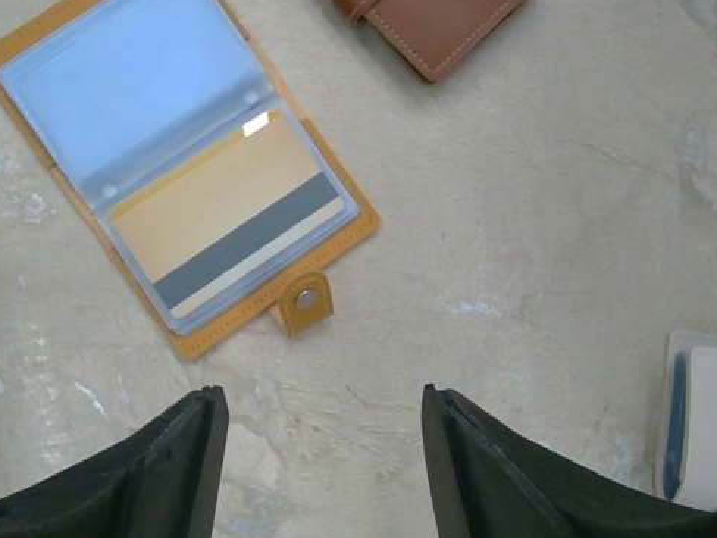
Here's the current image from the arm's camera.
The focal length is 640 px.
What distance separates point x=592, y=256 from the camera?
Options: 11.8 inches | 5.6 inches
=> 11.8 inches
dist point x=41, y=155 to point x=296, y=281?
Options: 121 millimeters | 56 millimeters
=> 121 millimeters
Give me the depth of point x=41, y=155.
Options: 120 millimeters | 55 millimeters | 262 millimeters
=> 262 millimeters
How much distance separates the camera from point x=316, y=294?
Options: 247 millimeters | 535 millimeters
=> 247 millimeters
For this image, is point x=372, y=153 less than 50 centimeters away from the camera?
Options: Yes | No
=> Yes
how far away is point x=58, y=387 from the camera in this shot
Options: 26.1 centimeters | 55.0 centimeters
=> 26.1 centimeters
